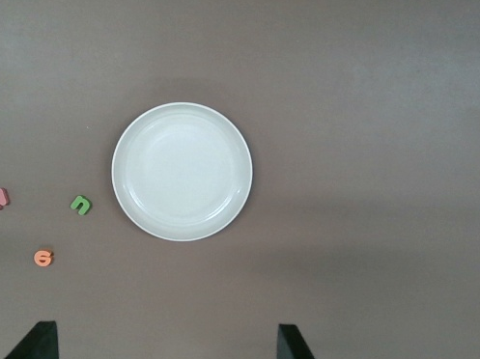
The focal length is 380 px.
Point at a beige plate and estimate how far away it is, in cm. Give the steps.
Pixel: (182, 172)
Edges: (132, 122), (232, 221)
Span in pixels = √((232 - 132)² + (221 - 122)²) = 141 px
Physical span ≈ 20.0 cm
Depth = focal length · physical span / span in pixels = 380 · 20.0 / 141 = 53.9 cm
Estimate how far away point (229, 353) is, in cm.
61.5
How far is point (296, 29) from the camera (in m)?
0.514
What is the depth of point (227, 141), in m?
0.533
